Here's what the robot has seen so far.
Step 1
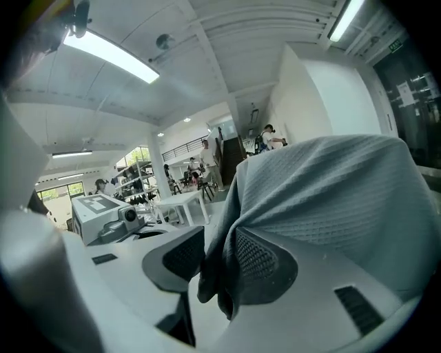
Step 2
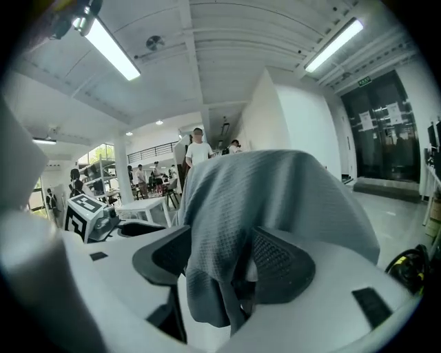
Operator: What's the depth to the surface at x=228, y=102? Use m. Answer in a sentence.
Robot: The camera is 2.32 metres from the surface at x=228, y=102.
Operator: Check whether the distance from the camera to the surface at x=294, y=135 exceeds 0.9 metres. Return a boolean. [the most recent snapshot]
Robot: True
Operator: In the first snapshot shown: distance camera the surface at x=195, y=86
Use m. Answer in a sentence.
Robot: It's 1.79 metres away.
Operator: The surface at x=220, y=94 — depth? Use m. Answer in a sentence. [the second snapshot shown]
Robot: Its depth is about 2.16 metres.
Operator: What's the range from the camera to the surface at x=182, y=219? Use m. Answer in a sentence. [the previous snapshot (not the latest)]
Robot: It's about 2.44 metres away.
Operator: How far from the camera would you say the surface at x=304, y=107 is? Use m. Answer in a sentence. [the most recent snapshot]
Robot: I'd estimate 1.39 metres.
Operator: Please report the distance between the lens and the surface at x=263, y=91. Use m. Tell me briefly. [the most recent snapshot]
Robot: Estimated at 1.69 metres.
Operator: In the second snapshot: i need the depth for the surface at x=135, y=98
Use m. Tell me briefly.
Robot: Estimated at 1.54 metres.
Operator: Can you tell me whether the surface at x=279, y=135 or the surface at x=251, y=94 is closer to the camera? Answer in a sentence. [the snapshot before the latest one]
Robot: The surface at x=251, y=94 is in front.
